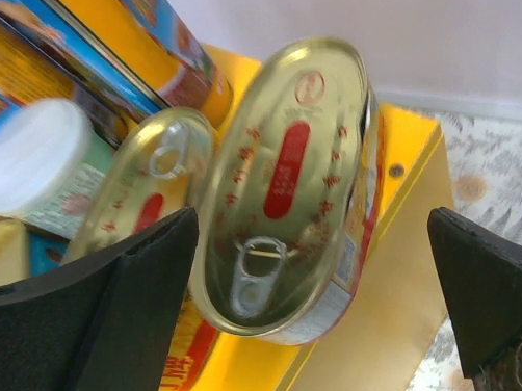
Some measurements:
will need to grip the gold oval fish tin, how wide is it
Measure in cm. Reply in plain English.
The gold oval fish tin measures 8.1 centimeters across.
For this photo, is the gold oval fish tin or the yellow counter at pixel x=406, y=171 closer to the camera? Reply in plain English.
Between the gold oval fish tin and the yellow counter, the one that comes first in depth is the gold oval fish tin.
